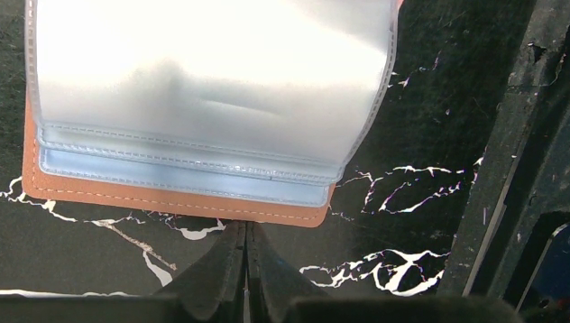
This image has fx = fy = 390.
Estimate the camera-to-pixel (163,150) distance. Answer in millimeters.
It's roughly 113 mm from the lens.
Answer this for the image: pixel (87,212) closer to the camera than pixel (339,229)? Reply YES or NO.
YES
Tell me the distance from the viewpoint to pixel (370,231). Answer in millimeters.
I'd estimate 166 mm.
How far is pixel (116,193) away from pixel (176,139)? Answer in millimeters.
About 29 mm apart.
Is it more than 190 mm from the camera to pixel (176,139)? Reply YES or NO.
NO
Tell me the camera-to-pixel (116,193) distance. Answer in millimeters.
It's about 120 mm away.
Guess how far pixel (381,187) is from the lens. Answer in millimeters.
It's roughly 158 mm from the lens.
